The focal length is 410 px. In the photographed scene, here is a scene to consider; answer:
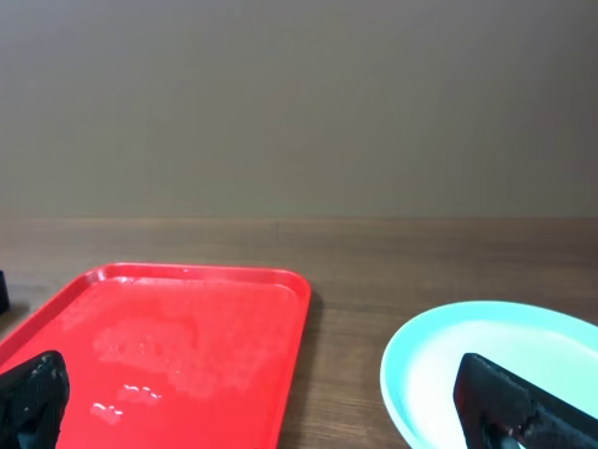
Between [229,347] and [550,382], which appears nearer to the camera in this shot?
[550,382]

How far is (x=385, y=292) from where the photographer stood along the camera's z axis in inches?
17.63

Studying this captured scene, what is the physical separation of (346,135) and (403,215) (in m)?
0.147

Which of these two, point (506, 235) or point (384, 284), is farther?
point (506, 235)

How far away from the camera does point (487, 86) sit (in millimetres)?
529

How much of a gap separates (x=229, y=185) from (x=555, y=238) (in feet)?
1.470

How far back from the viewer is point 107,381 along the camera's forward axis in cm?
34.6

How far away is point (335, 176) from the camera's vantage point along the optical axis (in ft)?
1.989

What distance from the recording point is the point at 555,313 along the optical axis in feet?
1.181

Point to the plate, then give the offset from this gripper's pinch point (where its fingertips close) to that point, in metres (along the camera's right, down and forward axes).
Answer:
(265, 399), offset (-0.018, 0.106, 0.228)

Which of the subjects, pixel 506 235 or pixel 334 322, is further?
pixel 506 235

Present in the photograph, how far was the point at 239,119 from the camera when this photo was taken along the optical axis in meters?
0.589

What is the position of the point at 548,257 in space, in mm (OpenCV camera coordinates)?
(287, 38, 493)

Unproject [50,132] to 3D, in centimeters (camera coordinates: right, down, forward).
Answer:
(-42.1, -15.5, 64.4)

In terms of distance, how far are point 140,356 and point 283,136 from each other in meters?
0.358

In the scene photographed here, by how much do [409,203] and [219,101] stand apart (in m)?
0.315

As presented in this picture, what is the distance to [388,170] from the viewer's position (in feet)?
1.942

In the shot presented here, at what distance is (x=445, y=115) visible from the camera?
550 millimetres
